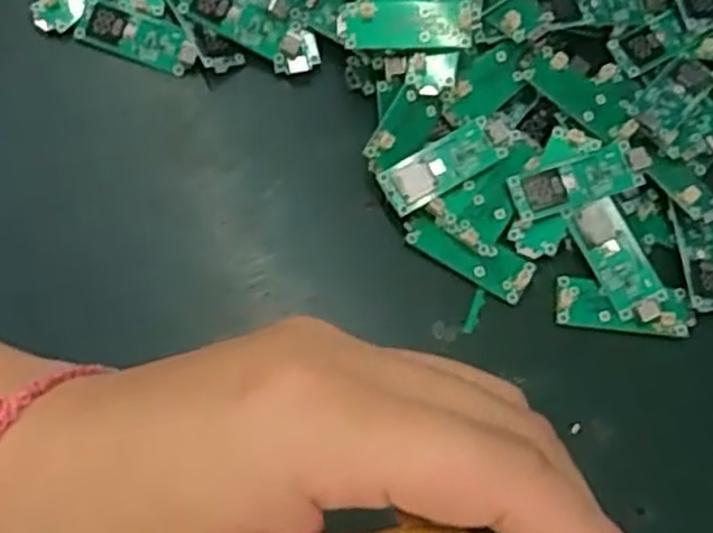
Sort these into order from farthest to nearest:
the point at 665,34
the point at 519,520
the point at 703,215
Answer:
the point at 665,34, the point at 703,215, the point at 519,520

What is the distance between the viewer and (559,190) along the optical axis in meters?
0.327

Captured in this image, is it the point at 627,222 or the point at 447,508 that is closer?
the point at 447,508

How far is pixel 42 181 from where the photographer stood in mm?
335

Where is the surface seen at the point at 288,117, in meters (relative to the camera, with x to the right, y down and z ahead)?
(-0.028, -0.060, 0.349)

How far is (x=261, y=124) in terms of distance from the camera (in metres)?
0.348

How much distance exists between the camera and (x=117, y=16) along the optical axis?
35.0 centimetres

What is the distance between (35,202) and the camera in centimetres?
33.2

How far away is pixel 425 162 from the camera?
12.86 inches

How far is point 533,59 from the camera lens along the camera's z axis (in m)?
0.339

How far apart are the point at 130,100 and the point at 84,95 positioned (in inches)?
0.77

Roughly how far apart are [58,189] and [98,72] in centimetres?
5.4

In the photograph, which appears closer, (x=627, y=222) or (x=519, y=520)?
(x=519, y=520)

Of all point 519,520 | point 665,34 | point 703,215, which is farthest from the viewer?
point 665,34

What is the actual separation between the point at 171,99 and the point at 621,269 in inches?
7.48

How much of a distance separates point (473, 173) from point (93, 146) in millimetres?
152

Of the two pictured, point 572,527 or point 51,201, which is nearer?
point 572,527

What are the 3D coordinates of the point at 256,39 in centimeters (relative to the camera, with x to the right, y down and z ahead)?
(-4.1, -9.2, 34.8)

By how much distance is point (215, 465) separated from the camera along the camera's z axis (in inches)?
5.91

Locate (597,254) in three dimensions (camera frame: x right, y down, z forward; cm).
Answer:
(9.1, -0.4, 32.6)

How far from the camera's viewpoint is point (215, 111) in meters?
0.349

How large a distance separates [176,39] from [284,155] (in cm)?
6.7
